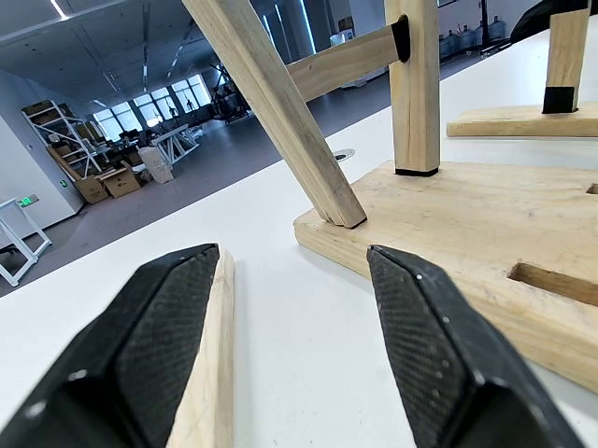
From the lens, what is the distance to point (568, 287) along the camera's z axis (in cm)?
13.1

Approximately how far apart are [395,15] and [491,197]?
159mm

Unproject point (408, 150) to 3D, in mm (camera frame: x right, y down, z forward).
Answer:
(100, -80, 256)

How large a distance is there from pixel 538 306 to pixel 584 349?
0.069 ft

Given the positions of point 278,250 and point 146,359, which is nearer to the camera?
point 146,359

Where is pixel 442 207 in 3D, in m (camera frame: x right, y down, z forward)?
(0.105, -0.023, 0.206)

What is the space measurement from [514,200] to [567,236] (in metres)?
0.045

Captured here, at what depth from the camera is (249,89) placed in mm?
189

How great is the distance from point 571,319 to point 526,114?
0.309 meters

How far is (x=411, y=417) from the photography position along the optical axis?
0.070 m

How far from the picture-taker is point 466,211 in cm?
19.3

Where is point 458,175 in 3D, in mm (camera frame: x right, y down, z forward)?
(132, -52, 235)

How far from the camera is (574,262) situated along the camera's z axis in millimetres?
133

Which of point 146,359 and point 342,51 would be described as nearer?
point 146,359

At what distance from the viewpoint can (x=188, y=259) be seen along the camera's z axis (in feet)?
0.256

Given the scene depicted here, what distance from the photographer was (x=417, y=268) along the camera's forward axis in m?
0.070

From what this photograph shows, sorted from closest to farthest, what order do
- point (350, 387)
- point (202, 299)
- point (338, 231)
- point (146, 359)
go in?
point (146, 359), point (202, 299), point (350, 387), point (338, 231)

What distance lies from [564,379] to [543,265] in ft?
0.168

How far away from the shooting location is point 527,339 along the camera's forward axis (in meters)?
0.125

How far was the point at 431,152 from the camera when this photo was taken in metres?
0.248

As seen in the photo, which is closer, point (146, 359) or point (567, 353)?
point (146, 359)

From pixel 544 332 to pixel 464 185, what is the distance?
0.133 m

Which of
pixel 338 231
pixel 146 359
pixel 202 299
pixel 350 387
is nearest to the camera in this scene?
pixel 146 359
